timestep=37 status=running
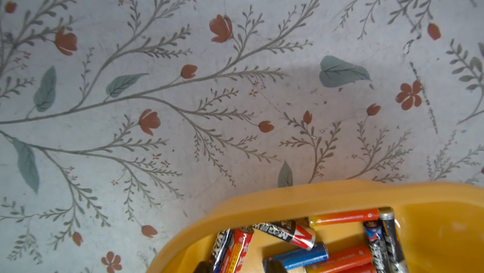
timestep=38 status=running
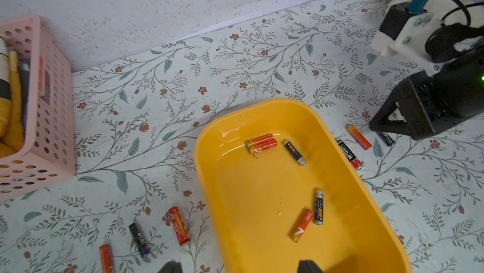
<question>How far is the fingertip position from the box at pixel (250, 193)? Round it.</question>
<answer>That's about 17 cm.</answer>
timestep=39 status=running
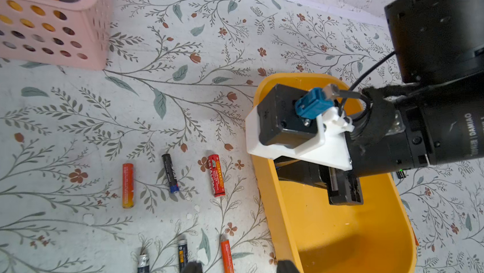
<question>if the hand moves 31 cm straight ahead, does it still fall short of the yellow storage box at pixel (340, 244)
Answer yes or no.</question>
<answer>No</answer>
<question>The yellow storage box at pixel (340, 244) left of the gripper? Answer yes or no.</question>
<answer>No</answer>
